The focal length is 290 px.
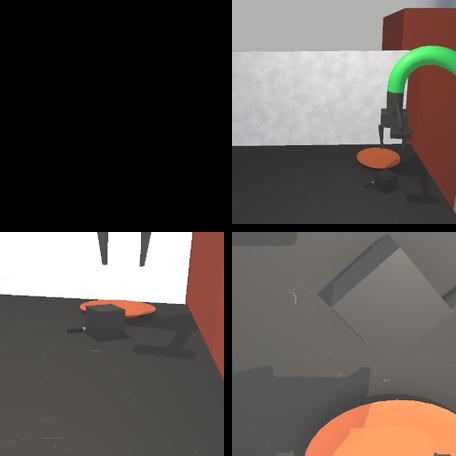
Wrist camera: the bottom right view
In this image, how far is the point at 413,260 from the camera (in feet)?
0.731

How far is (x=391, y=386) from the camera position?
0.921 feet

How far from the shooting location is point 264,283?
0.234m

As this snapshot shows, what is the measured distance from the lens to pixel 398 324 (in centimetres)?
18.9

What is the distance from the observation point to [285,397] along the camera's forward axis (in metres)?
0.288

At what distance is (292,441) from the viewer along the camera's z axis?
31.6 centimetres

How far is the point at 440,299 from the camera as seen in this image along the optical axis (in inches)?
7.10
